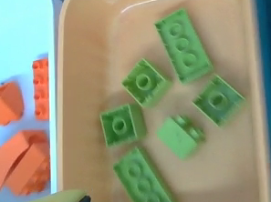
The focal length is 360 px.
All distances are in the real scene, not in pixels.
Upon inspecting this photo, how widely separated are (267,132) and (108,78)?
0.575 ft

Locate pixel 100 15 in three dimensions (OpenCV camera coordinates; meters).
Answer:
(-0.034, -0.082, 0.343)

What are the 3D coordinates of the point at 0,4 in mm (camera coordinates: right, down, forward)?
(-145, -105, 397)

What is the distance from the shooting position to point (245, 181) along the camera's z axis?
29.0 centimetres

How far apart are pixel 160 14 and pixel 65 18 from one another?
0.09m

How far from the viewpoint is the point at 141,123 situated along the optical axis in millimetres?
327

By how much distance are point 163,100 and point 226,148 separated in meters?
0.07

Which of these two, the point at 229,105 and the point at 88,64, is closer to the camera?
the point at 229,105

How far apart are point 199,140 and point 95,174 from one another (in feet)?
0.34

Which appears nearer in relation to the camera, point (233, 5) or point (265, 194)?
point (265, 194)

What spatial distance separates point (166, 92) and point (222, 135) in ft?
0.21

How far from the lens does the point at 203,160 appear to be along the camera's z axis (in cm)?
30.8

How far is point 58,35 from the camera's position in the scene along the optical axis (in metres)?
0.31

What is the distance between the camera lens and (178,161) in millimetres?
319

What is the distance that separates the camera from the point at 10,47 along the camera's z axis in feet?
1.36

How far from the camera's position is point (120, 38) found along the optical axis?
0.35 m

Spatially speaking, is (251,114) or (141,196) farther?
(141,196)

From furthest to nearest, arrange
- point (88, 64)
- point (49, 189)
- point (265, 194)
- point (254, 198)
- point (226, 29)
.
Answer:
point (49, 189), point (88, 64), point (226, 29), point (254, 198), point (265, 194)

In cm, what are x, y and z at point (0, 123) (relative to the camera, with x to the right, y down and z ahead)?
(-13.9, 2.3, 39.5)

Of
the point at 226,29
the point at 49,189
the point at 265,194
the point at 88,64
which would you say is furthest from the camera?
the point at 49,189

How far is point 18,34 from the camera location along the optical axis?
410 millimetres

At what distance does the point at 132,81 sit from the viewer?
32.5 cm

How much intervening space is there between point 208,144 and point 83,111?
114 millimetres
